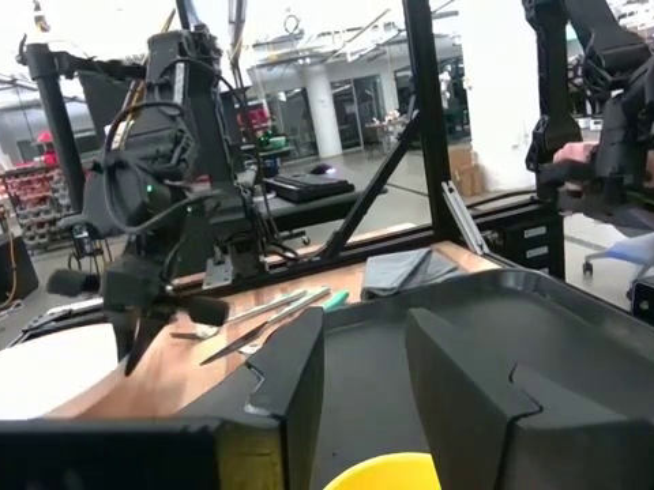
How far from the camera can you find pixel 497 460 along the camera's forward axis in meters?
0.061

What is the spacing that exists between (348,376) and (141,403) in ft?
0.752

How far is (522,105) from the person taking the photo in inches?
156.45

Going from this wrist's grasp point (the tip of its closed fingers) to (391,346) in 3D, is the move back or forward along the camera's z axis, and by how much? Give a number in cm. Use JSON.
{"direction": "forward", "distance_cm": 37.2}

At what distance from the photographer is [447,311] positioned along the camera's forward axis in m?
0.538

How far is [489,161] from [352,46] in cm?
183.1

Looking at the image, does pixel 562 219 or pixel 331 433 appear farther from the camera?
pixel 562 219

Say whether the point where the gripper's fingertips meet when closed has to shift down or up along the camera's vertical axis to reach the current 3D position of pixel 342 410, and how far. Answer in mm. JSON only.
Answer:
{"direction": "down", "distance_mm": 128}

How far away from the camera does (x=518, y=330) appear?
0.469 meters

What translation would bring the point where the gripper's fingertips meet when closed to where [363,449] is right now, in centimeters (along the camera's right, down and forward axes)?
(1.8, 14.0, 23.4)

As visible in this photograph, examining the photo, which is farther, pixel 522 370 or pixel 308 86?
pixel 308 86

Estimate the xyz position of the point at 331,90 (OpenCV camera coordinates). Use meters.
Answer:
(0.049, -1.598, 4.580)

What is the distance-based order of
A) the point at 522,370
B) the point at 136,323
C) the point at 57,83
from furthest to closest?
the point at 57,83 → the point at 136,323 → the point at 522,370

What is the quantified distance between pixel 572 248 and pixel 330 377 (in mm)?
2854

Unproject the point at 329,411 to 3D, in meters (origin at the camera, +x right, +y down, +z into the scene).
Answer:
(0.002, 0.150, 0.395)

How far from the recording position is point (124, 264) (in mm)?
430

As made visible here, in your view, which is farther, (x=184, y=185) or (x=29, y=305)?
(x=29, y=305)

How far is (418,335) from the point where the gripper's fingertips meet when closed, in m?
0.018

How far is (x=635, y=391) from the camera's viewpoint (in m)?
0.346

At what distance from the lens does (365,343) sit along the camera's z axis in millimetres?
495

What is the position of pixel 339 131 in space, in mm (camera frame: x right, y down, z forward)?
(135, -1193, 4654)

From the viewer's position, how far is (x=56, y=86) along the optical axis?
102.3 cm

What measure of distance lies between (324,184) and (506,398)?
3.553ft

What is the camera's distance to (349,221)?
787mm

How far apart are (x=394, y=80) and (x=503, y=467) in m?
5.007

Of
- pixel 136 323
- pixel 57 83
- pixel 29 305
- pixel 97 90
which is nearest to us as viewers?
pixel 136 323

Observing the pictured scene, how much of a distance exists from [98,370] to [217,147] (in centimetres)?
36.8
